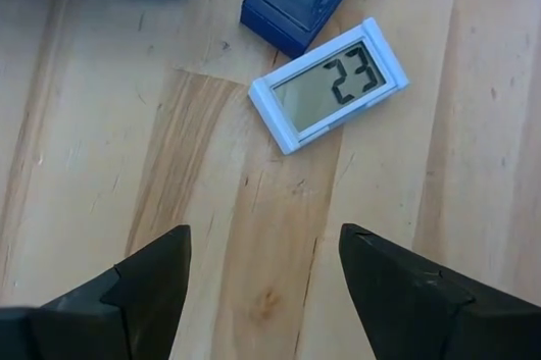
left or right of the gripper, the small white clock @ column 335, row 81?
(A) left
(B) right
B
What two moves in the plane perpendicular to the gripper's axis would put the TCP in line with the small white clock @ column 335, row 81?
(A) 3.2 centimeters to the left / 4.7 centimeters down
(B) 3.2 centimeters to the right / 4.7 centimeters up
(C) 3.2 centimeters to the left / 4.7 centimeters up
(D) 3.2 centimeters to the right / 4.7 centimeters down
B
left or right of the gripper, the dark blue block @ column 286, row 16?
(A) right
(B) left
A
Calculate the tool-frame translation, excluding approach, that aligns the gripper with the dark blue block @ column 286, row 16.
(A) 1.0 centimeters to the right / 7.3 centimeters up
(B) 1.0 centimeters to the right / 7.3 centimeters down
A
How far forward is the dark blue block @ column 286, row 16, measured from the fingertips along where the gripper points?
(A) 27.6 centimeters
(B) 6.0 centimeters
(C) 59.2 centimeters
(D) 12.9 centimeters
B
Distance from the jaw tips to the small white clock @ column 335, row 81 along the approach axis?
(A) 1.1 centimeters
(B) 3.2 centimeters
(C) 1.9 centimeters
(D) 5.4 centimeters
D
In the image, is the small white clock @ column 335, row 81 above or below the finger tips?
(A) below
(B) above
B
